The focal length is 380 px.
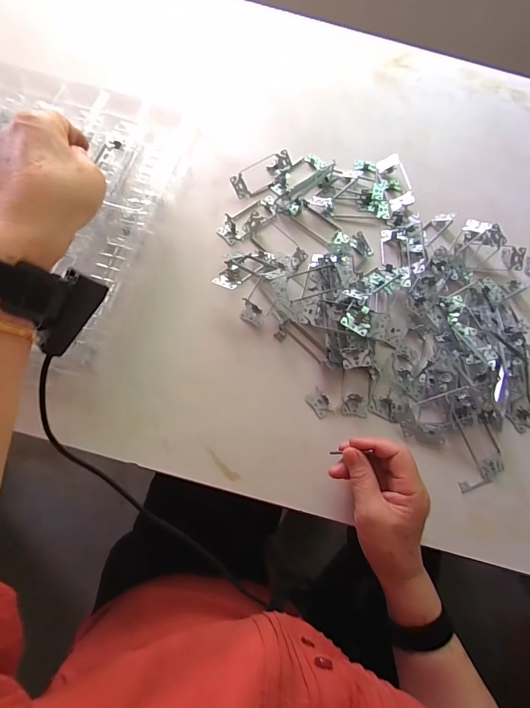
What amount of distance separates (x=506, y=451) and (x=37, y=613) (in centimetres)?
103.6

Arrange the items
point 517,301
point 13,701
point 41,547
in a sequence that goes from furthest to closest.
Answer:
point 41,547 → point 517,301 → point 13,701

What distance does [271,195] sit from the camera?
1.895 ft

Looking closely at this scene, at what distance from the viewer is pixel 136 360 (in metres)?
0.46

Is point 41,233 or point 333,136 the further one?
point 333,136

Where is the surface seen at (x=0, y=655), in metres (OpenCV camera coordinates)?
(-0.151, 0.172, 0.220)

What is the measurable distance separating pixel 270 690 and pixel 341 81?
0.86 m

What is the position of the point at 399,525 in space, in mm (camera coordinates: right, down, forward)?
(126, 160, 358)

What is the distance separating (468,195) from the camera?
2.061ft

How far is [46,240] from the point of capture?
259mm

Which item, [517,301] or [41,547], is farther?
[41,547]

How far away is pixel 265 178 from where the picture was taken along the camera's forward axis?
0.59 meters

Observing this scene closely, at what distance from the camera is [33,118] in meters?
0.27

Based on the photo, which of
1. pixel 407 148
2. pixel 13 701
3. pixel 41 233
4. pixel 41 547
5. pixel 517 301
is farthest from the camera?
pixel 41 547

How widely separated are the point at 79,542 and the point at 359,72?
4.028 feet

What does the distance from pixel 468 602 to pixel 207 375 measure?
94.2cm

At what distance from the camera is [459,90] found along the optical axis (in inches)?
27.35

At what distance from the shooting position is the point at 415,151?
662mm

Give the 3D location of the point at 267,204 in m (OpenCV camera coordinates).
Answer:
(0.004, -0.223, 0.572)

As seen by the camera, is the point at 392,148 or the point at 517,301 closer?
the point at 517,301

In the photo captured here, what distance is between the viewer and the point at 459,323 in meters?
0.52

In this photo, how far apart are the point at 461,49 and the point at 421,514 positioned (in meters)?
1.69

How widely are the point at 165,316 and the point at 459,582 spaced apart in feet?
3.27
